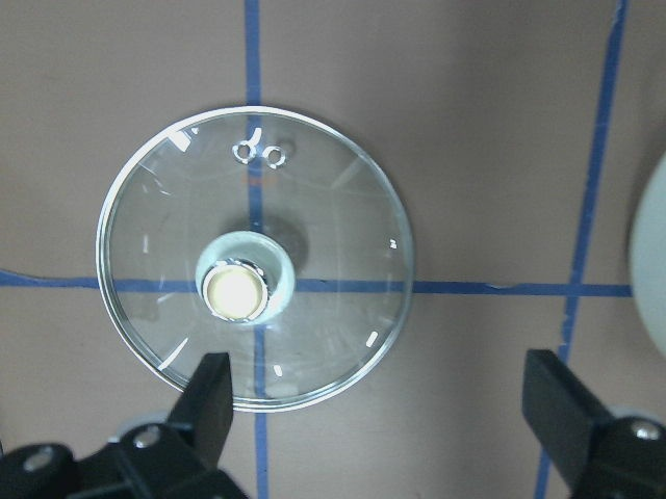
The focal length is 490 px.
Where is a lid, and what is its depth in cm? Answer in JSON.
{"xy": [255, 238], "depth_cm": 33.3}
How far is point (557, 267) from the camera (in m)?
0.361
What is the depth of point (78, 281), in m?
0.377
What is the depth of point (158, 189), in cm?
35.7
